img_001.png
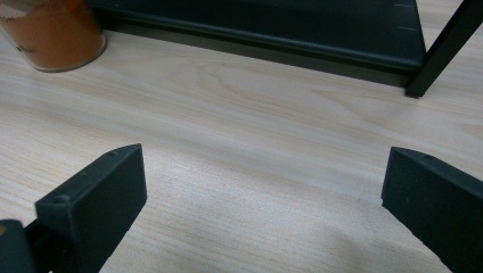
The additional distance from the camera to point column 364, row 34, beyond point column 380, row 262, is 0.071 meters.
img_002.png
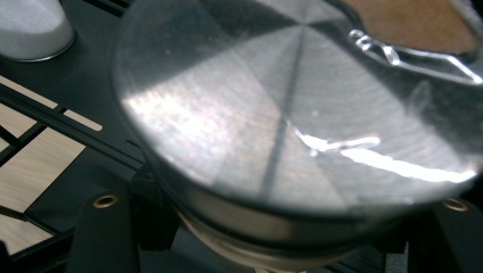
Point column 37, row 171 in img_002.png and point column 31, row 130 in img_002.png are 0.089 meters apart.
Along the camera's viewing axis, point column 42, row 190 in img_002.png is 0.464 meters out.
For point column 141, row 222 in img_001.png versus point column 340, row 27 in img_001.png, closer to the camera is point column 141, row 222 in img_001.png.
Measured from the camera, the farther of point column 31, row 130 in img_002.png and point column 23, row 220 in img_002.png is point column 31, row 130 in img_002.png.
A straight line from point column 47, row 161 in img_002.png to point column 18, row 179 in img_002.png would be 0.053 meters long.
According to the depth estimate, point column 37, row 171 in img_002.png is 0.480 meters from the camera.
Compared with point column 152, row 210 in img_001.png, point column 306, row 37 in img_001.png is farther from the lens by 0.054 meters.
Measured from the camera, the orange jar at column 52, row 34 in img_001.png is 0.156 meters away.
